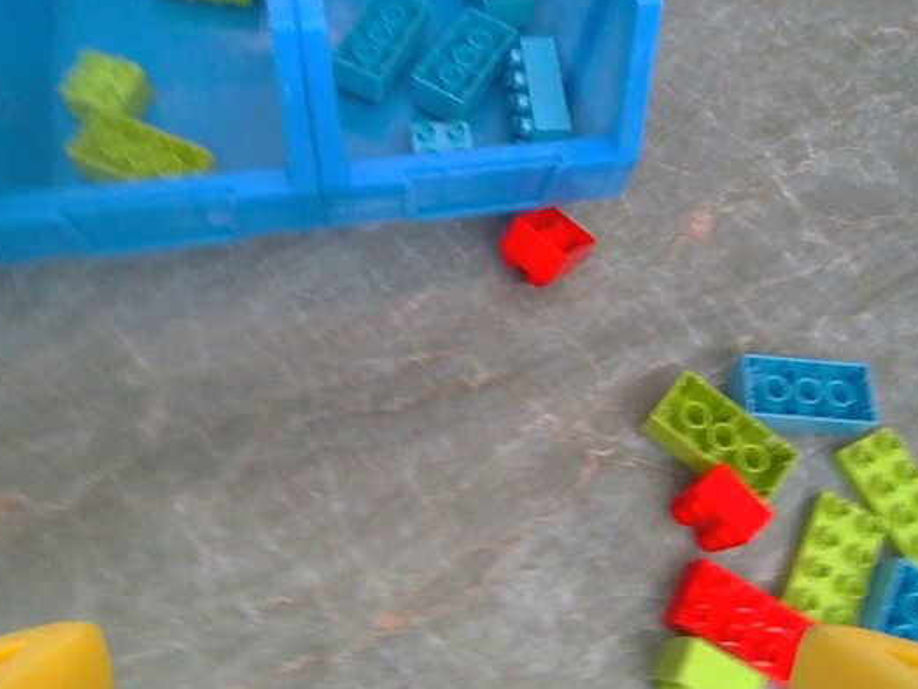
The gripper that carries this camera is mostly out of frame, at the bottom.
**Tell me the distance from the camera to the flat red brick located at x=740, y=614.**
approximately 29.4 cm

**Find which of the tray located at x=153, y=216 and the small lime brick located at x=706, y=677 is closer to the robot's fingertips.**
the small lime brick

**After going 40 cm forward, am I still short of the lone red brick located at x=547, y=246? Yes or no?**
no

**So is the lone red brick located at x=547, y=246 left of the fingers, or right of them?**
right

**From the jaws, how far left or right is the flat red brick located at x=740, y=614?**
right 12.5 cm

